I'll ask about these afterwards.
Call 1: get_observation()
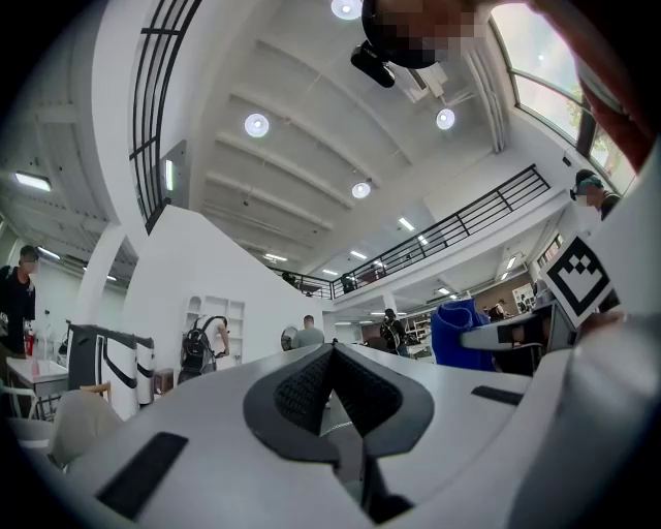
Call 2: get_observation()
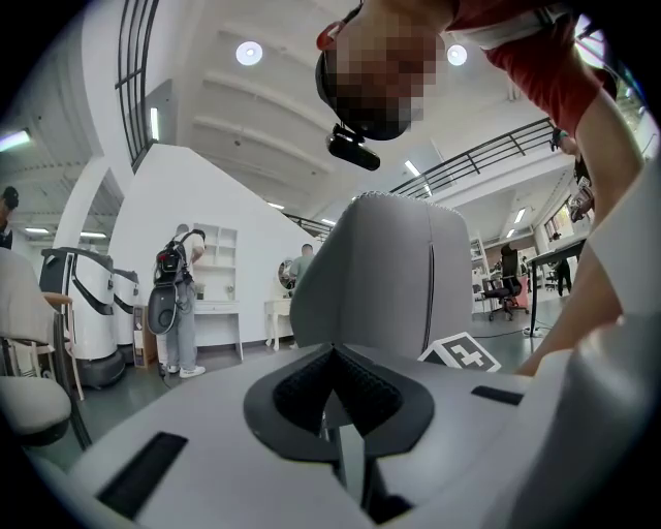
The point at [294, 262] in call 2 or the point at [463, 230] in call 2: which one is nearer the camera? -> the point at [463, 230] in call 2
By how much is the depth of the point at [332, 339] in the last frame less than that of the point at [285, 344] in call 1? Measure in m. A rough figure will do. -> 2.7 metres
